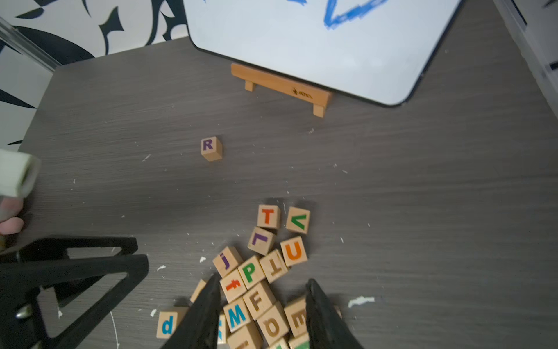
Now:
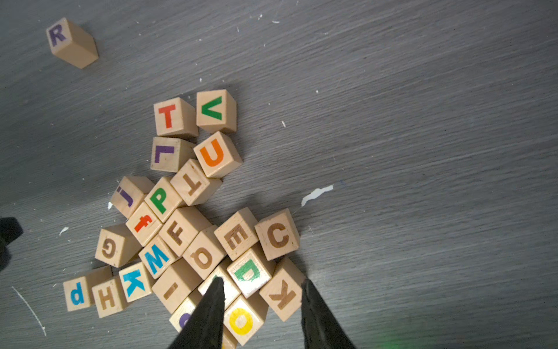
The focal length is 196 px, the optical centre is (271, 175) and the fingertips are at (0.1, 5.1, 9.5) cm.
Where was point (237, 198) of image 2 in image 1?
[299, 285]
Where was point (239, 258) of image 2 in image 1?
[299, 336]
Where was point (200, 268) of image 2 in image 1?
[268, 334]
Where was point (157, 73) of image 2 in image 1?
[259, 179]
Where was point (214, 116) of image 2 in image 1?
[299, 225]
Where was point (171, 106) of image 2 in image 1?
[271, 210]
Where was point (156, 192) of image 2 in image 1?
[248, 265]
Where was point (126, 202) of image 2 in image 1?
[224, 265]
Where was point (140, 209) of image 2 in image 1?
[233, 274]
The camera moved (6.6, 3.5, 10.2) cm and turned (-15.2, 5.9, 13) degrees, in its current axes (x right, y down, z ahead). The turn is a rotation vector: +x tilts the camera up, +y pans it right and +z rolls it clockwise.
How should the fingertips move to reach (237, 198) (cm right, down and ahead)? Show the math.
Match in image 1: (299, 285)
Lens distortion: small
With the camera's turn undone = (299, 285) rotated by (15.2, -5.9, -13) degrees = (293, 218)
Parallax in x = 293 - 237 = 56 px
Pixels from centre = 293 - 271 = 22 px
Depth = (focal length * move right - pixels from centre * move ahead) / parallax = (196 * 6.6 - 22 * 10.2) / 56 = (1293.6 - 224.4) / 56 = 1069.2 / 56 = 19.1 cm
Right of the camera = (x - centre x) * depth / focal length = (237 - 271) * 19.1 / 196 = -3.3 cm
Down from the camera = (y - centre y) * depth / focal length = (198 - 175) * 19.1 / 196 = 2.2 cm
Offset = (right, down, depth) - fingertips = (-3.3, 2.2, 19.1) - (0.1, 5.1, 9.5) = (-3.4, -2.9, 9.6) cm
Would closing now pinch that exact spot? no
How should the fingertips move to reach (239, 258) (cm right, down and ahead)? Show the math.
Match in image 1: (299, 336)
Lens distortion: small
With the camera's turn undone = (299, 336) rotated by (15.2, -5.9, -13) degrees = (300, 256)
Parallax in x = 300 - 239 = 61 px
Pixels from centre = 300 - 271 = 29 px
Depth = (focal length * move right - pixels from centre * move ahead) / parallax = (196 * 6.6 - 29 * 10.2) / 61 = (1293.6 - 295.8) / 61 = 997.8 / 61 = 16.4 cm
Right of the camera ≈ -2.7 cm
Down from the camera ≈ 6.4 cm
Offset = (right, down, depth) - fingertips = (-2.7, 6.4, 16.4) - (0.1, 5.1, 9.5) = (-2.8, 1.3, 6.9) cm
Would closing now pinch that exact spot? no
